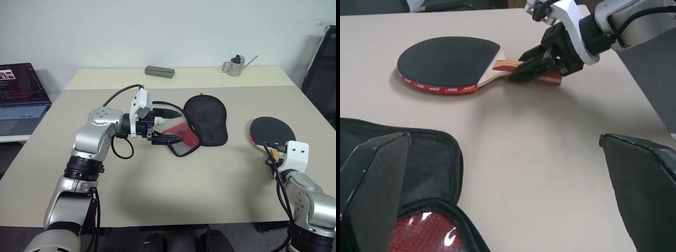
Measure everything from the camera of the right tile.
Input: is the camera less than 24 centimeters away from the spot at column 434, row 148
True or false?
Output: false
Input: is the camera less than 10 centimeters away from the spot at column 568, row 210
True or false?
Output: false
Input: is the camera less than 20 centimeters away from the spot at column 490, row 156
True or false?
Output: false
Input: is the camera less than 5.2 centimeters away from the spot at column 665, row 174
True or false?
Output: false
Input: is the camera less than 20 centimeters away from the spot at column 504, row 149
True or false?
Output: false
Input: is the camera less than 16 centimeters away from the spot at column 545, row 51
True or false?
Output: false
